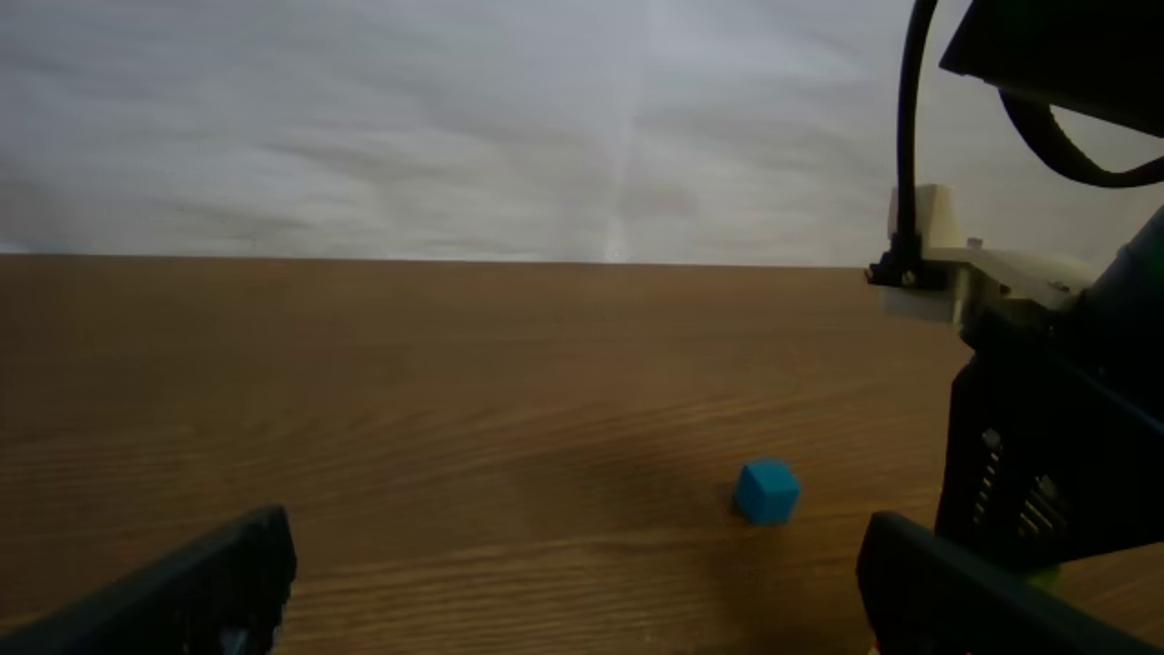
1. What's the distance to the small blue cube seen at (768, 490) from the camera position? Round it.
35 cm or so.
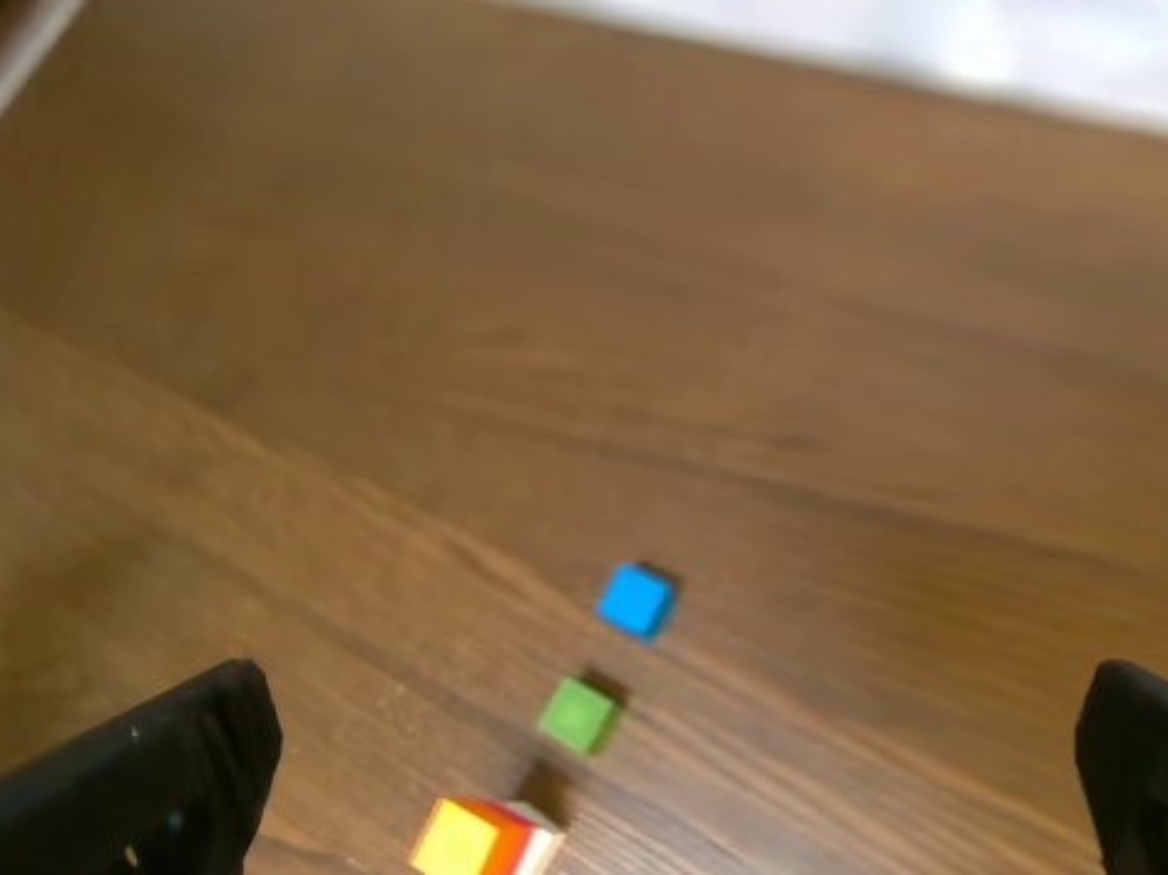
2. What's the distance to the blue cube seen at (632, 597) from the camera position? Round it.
39 cm or so.
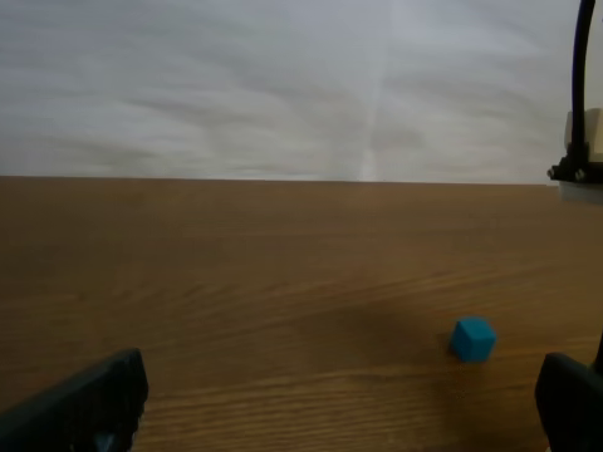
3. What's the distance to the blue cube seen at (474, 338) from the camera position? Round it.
35 cm or so.
